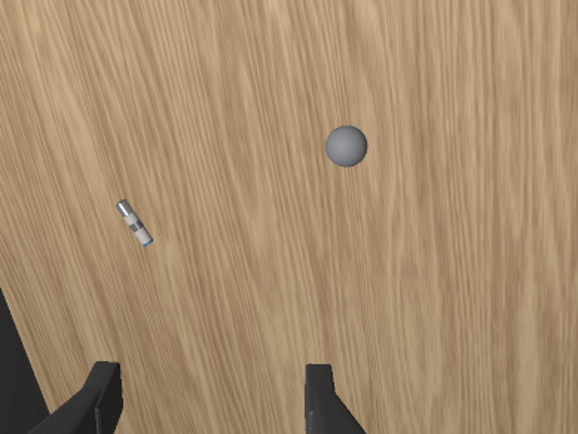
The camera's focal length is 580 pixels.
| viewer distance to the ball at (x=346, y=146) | 38.7 cm. |
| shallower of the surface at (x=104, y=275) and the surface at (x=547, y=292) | The surface at (x=547, y=292). |
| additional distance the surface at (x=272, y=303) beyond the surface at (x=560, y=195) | 12.3 cm. |
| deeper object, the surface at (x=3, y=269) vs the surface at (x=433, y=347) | The surface at (x=3, y=269). |
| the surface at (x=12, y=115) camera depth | 50.3 cm. |
